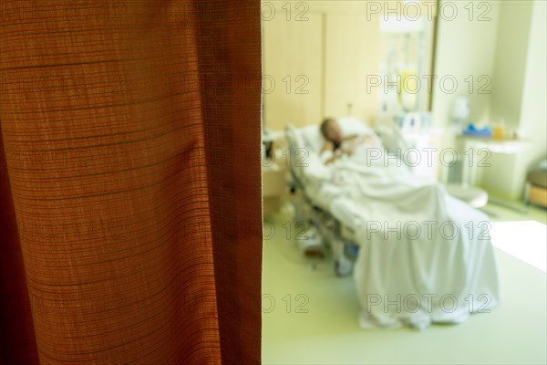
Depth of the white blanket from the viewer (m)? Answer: 4.41 m
